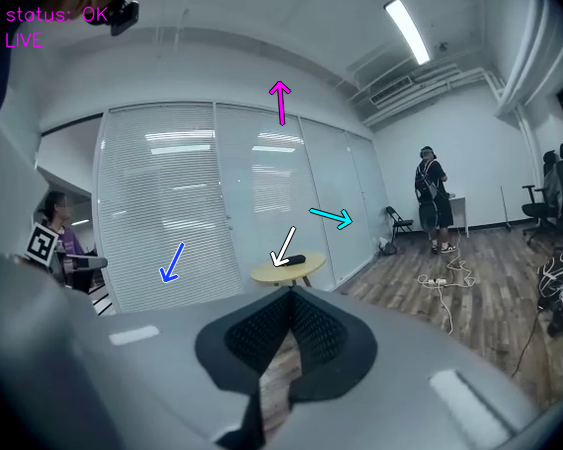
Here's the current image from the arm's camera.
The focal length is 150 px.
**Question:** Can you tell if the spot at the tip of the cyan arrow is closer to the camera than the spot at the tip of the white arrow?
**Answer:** No.

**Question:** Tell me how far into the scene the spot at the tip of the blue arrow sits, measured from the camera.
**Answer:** Roughly 3.4 ft.

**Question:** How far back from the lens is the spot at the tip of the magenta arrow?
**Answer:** The camera is 5.7 ft from the spot at the tip of the magenta arrow.

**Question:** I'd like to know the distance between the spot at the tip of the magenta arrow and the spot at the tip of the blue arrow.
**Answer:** About 9.3 ft apart.

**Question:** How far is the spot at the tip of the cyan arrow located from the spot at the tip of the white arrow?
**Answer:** Best guess: 4.9 ft.

